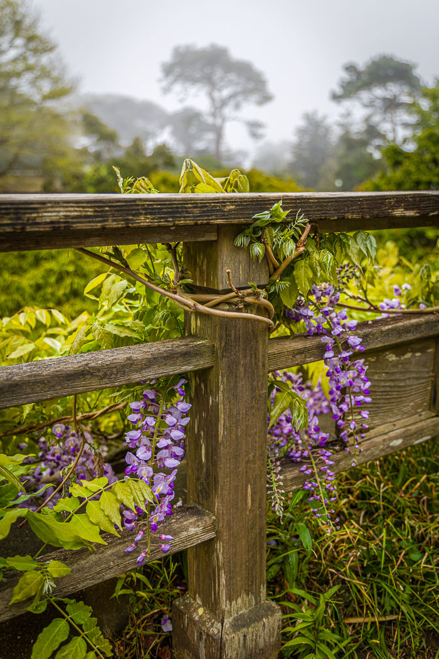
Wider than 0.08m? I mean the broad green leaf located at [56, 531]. No.
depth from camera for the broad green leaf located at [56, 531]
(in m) Close to 0.863m.
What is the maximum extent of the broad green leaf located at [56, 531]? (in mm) Around 88mm long.
